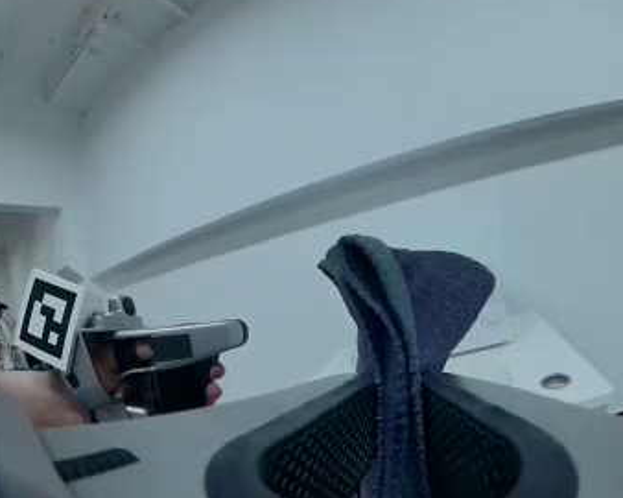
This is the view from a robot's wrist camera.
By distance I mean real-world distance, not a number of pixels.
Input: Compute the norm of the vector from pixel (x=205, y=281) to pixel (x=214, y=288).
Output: 0.09 m
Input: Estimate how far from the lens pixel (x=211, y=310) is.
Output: 1.81 m
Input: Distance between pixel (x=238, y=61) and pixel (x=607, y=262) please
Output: 2.13 m
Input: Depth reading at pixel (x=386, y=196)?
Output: 1.21 m
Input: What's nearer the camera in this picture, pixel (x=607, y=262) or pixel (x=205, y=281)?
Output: Pixel (x=607, y=262)
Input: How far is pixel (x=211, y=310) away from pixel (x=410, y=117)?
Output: 1.59 m
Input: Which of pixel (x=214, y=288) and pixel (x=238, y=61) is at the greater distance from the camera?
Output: Pixel (x=214, y=288)
